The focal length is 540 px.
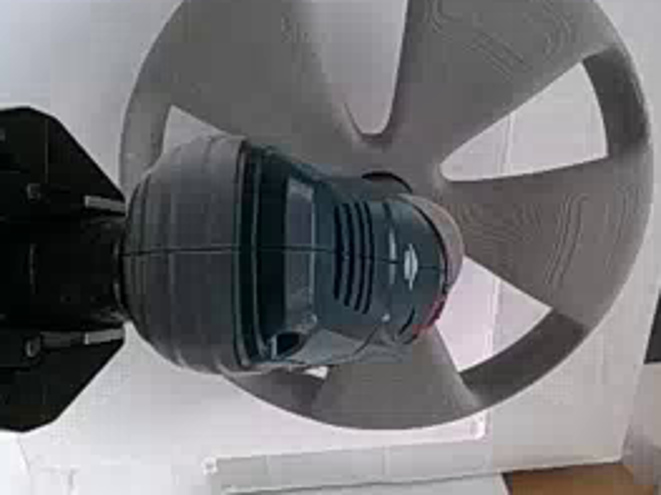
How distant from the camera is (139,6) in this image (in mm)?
340

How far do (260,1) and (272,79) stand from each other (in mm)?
35

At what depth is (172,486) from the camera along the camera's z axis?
915mm

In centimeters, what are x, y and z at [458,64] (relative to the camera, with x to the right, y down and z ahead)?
(6.2, -8.8, 26.2)

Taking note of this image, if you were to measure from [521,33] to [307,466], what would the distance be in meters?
1.21

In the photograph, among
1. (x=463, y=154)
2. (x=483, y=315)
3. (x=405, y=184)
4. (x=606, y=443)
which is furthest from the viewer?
(x=606, y=443)

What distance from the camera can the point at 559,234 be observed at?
28.5cm

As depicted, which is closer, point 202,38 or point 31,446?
point 202,38

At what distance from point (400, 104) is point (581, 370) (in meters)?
1.12

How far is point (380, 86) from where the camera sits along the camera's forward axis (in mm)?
369

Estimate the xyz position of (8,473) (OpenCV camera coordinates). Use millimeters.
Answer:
(-262, 184, 436)

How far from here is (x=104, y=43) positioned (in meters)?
0.35

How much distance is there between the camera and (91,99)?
358 millimetres

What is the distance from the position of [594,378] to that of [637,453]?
425 mm

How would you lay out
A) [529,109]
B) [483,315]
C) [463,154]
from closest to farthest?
[463,154] → [483,315] → [529,109]

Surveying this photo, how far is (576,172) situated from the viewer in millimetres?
281

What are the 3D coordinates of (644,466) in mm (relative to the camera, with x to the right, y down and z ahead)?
(881, 613, 1470)

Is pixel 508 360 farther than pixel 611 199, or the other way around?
pixel 508 360

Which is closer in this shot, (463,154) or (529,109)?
(463,154)

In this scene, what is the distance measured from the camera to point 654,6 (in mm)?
927

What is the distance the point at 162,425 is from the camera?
45.5 centimetres

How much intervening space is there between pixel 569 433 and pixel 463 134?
1219mm

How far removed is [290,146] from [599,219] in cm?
16.7
